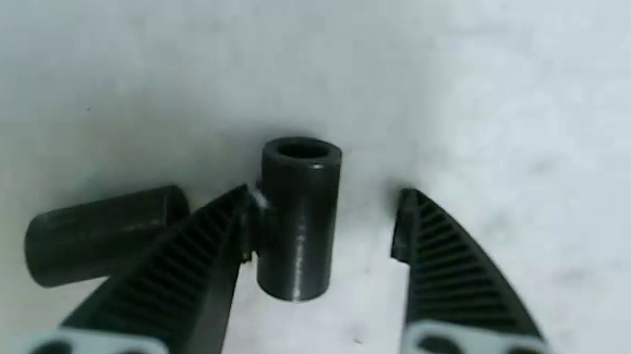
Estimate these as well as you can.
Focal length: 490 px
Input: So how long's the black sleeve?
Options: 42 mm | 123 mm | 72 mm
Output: 42 mm
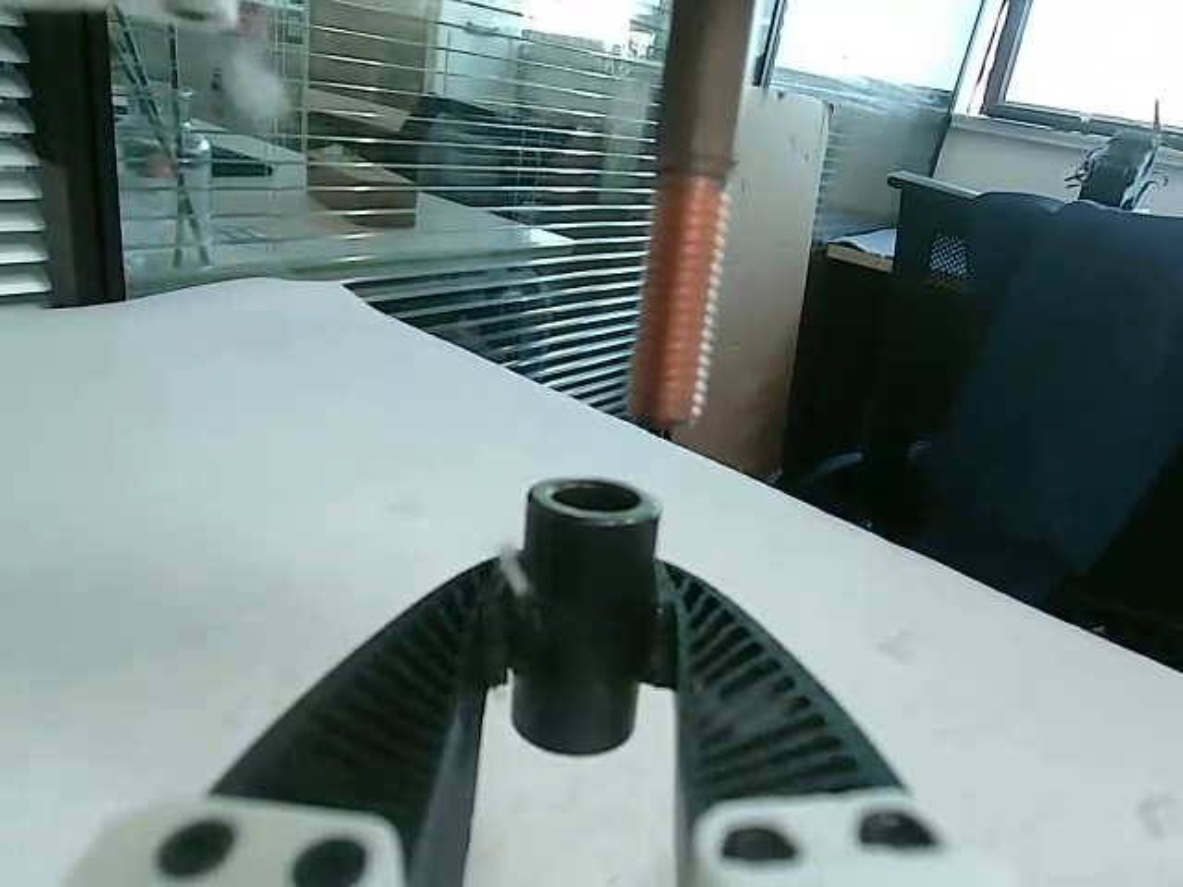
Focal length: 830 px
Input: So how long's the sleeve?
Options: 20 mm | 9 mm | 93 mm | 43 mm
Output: 43 mm
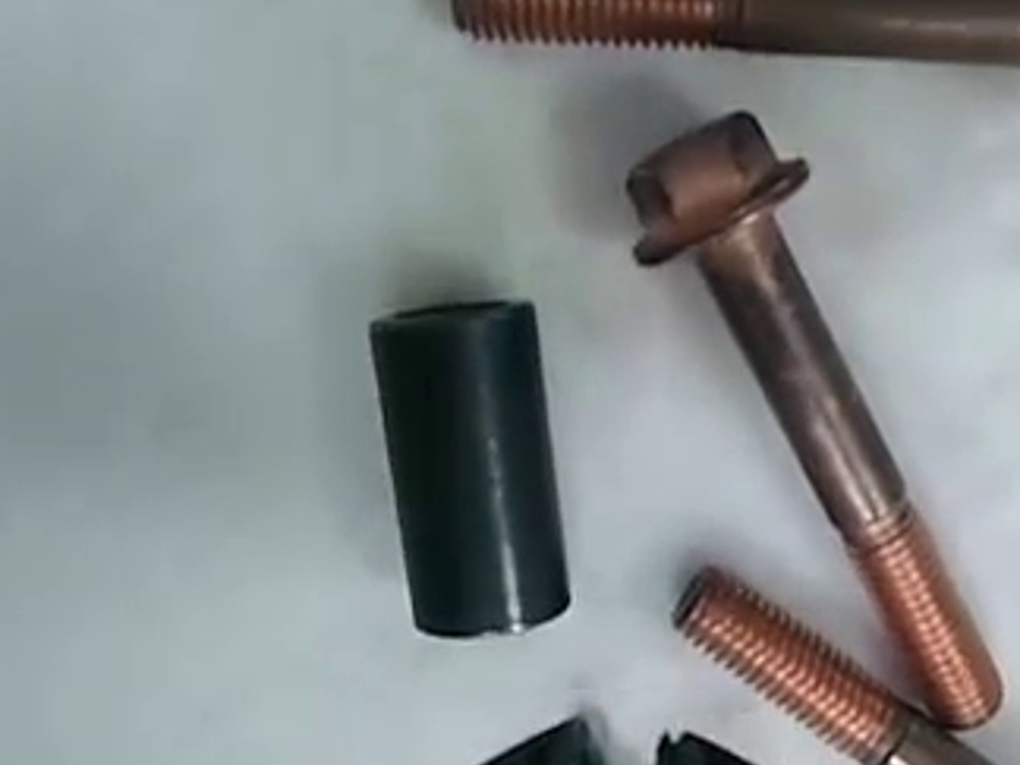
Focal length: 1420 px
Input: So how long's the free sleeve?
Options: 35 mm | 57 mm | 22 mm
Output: 35 mm
